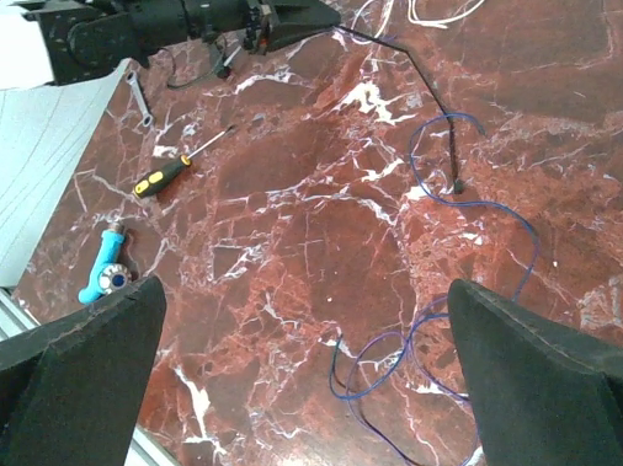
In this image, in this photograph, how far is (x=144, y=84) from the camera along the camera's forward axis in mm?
727

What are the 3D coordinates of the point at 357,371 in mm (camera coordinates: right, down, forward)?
(38, 114, 398)

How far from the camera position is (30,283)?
72.3cm

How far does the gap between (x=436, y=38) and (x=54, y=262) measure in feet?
1.972

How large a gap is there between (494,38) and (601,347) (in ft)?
1.331

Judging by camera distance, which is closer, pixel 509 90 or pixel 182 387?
pixel 509 90

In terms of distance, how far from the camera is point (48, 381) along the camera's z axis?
0.083m

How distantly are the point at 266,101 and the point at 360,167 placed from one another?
0.170 m

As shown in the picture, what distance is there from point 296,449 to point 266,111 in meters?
0.361

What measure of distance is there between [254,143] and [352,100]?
127 millimetres

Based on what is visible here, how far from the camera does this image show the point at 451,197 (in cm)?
40.3

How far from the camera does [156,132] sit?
66.7 centimetres

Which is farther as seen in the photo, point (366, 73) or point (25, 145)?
point (25, 145)

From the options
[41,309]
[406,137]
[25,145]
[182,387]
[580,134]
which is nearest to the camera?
[580,134]

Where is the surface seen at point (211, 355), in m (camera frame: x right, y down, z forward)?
(-0.101, 0.124, 0.487)

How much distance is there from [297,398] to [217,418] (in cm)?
9.2

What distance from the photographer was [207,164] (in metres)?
0.587

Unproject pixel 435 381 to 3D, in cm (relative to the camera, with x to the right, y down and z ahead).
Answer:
(9.2, 11.1, 36.0)

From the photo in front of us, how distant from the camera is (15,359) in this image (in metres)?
0.081

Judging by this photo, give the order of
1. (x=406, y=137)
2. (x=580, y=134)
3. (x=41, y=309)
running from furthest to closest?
1. (x=41, y=309)
2. (x=406, y=137)
3. (x=580, y=134)

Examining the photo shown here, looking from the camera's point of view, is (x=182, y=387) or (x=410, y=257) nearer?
(x=410, y=257)

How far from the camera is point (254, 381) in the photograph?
449 millimetres

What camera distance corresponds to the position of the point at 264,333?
46.0 cm
